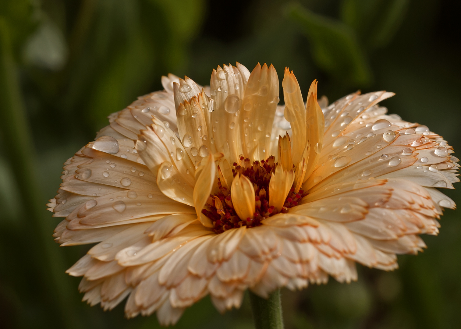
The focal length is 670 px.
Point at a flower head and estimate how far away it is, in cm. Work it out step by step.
Position in the image: (245, 193)
Endpoints: (54, 215), (458, 165)
Span in pixels = sqrt((458 - 54)^2 + (215 - 165)^2) = 407 px
Physical span: about 6.3 cm
Depth = focal length * physical span / span in pixels = 670 * 6.3 / 407 = 10.4 cm
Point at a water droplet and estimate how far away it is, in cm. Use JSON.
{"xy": [106, 144], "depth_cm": 11.0}
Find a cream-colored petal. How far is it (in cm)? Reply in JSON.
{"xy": [243, 196], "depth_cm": 10.2}
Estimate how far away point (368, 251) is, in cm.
8.9
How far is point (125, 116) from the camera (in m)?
0.116
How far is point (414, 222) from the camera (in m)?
0.091
